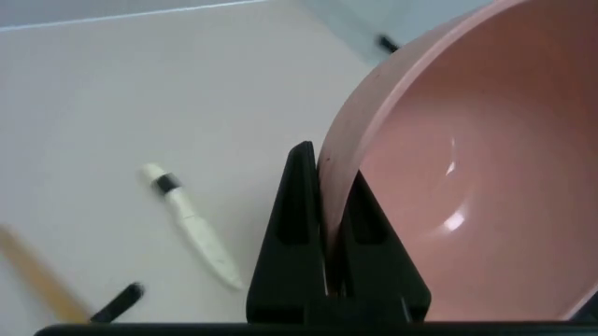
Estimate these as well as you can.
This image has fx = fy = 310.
### What length does the white utensil at pixel (191, 224) have?
A) 20.8 cm B) 12.5 cm
A)

### Give the depth of the bowl at pixel (468, 168) relative to the camera.
A) 8.3 cm B) 15.6 cm
B)

